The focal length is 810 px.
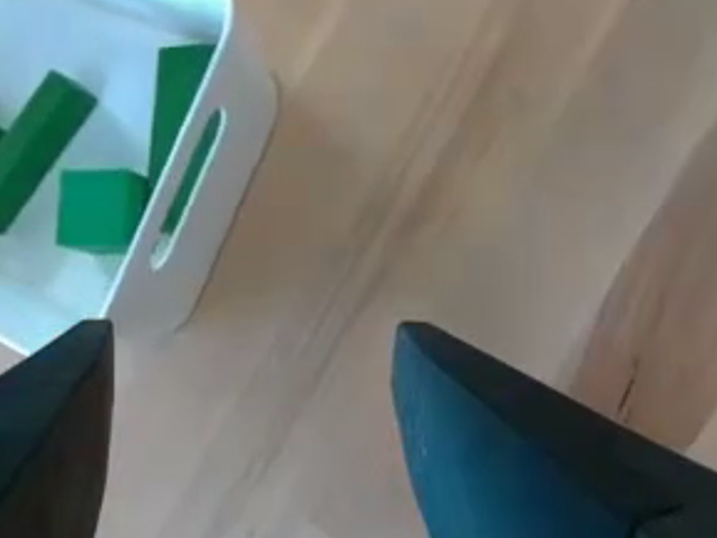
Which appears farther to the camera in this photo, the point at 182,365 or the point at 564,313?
the point at 182,365

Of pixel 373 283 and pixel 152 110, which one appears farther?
pixel 152 110

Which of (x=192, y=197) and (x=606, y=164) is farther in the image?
(x=606, y=164)

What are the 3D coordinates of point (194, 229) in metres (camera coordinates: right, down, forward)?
(-0.059, -0.014, 0.283)

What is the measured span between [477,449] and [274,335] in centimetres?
22.6

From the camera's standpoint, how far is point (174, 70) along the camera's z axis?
312mm

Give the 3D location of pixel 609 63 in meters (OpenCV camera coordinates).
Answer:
(0.085, -0.072, 0.298)

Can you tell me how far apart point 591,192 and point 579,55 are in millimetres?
49

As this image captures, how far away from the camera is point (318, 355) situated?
1.003 ft

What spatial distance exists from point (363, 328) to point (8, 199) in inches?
6.30

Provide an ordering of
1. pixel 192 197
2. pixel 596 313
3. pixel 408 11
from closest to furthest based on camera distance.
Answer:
1. pixel 192 197
2. pixel 596 313
3. pixel 408 11

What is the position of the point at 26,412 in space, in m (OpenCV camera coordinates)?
(-0.031, 0.014, 0.072)

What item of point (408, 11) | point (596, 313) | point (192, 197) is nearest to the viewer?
point (192, 197)

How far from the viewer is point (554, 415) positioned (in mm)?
85

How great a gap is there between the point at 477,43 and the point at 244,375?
0.501 feet

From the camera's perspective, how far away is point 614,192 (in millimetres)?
293

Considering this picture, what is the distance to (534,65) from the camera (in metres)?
0.303

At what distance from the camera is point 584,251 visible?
29.3 cm

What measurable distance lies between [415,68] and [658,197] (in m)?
0.095

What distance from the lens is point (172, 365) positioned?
1.039ft

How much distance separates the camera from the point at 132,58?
0.331 metres

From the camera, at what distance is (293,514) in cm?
30.1
